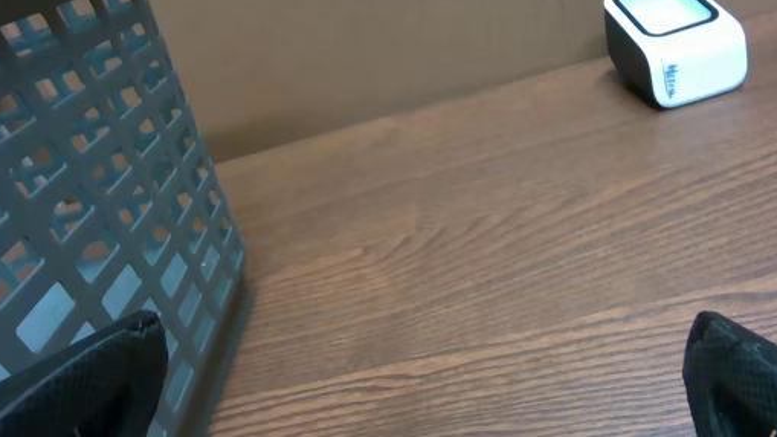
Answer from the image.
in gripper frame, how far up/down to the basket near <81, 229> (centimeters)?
4.8 cm down
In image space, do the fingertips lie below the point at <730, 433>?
no
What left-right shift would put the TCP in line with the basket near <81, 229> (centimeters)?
14.6 cm left
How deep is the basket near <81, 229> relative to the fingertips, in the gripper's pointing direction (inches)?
4.3 in
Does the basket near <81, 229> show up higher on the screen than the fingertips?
yes
